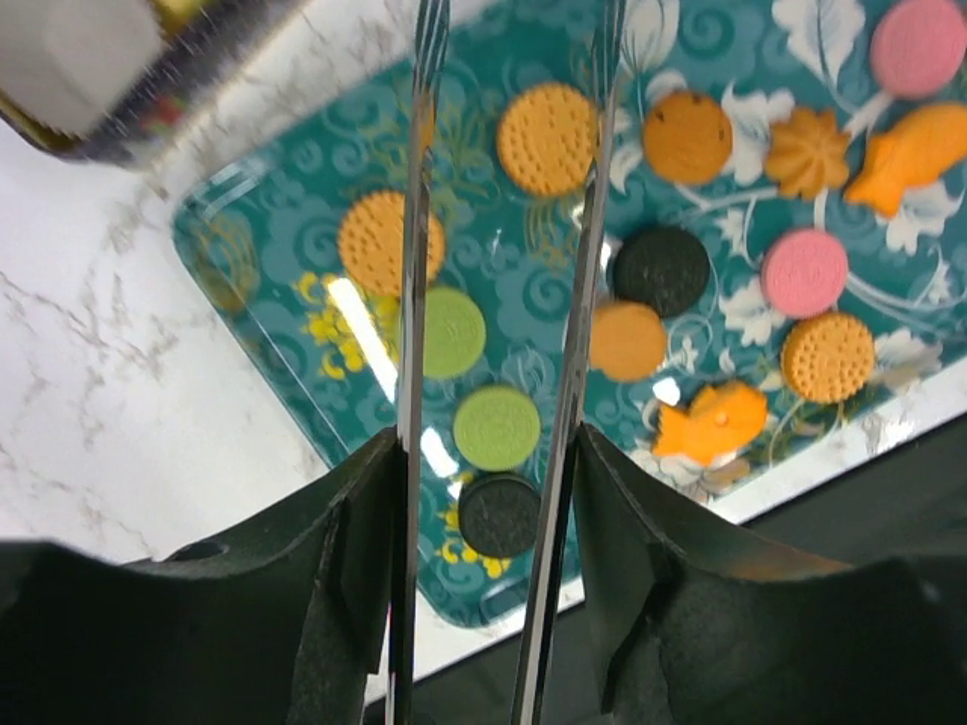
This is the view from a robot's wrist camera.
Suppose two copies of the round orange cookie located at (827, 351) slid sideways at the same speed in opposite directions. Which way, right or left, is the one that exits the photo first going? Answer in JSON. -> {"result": "right"}
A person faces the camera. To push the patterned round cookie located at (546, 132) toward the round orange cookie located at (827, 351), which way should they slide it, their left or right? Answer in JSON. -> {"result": "left"}
